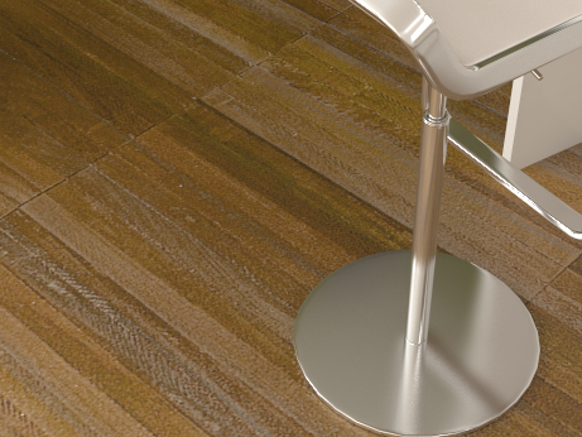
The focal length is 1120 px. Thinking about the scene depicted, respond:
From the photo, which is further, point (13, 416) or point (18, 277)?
point (18, 277)

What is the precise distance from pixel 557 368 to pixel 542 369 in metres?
0.03

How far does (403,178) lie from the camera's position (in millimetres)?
2229

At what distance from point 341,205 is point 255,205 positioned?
17 centimetres

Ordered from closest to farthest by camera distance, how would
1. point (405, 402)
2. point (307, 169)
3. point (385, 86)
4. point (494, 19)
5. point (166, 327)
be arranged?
point (494, 19), point (405, 402), point (166, 327), point (307, 169), point (385, 86)

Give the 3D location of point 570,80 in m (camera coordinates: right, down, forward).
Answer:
(0.54, -0.27, 2.15)

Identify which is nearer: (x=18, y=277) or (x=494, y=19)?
(x=494, y=19)

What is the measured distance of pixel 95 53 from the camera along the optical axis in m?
2.56

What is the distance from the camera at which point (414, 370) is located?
1.86 metres

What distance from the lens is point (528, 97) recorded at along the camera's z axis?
2114 mm

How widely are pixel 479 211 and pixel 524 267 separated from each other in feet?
0.54

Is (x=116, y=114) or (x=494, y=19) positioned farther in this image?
(x=116, y=114)

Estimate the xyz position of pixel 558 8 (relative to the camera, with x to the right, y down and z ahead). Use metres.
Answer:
(0.32, -0.25, 1.33)

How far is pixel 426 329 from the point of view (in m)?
1.88

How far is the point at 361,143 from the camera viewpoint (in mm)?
2312

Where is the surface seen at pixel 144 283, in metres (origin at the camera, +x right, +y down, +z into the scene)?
(-0.26, 0.12, 2.03)

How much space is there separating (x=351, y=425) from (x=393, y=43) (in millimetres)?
1076

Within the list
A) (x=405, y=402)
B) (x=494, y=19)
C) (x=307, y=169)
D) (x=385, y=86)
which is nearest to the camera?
(x=494, y=19)

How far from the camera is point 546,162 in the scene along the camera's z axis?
226 centimetres

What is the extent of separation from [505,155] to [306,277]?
0.50m

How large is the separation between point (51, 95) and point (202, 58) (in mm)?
346

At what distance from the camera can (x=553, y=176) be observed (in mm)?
2226

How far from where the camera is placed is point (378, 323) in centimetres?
194
